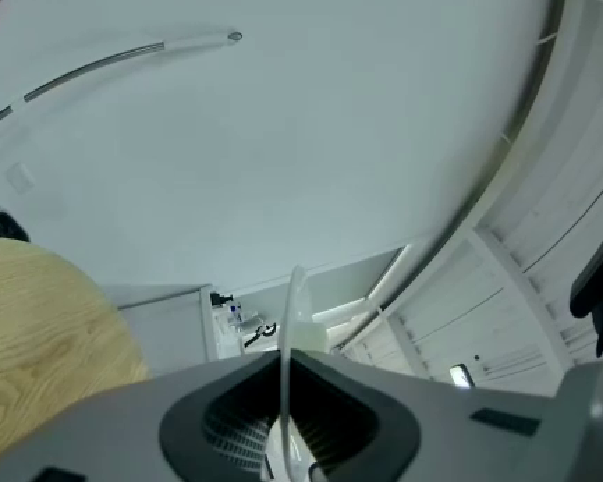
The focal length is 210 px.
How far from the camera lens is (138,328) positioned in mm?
830

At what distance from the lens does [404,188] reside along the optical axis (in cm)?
101.6

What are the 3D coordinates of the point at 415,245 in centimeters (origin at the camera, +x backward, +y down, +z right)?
(-178.0, 3.9, 103.1)

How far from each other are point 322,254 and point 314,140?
680mm

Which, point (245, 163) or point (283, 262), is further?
point (283, 262)

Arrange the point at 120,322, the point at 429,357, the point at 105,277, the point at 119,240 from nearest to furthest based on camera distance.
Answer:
the point at 120,322 < the point at 119,240 < the point at 105,277 < the point at 429,357

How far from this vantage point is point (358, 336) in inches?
141.48

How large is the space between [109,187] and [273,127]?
53.2 centimetres

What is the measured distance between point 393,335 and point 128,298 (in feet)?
9.49

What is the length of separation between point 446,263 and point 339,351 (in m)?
3.76

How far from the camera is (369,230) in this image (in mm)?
1190

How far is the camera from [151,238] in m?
0.68

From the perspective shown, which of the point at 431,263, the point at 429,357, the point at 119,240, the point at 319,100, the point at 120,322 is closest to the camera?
the point at 120,322

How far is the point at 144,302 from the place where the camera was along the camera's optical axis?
0.92 m

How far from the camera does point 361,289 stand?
2.39m

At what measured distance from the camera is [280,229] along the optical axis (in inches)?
35.91

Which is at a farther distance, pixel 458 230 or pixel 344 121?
pixel 458 230

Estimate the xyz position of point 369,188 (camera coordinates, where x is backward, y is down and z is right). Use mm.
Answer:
(-925, -238, 311)

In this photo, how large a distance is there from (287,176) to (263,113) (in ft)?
0.77

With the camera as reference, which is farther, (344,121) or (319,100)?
(344,121)

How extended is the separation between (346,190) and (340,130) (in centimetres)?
27.6

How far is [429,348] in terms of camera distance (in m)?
2.17

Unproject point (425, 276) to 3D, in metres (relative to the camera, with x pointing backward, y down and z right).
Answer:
(-1.905, 0.342, 1.226)
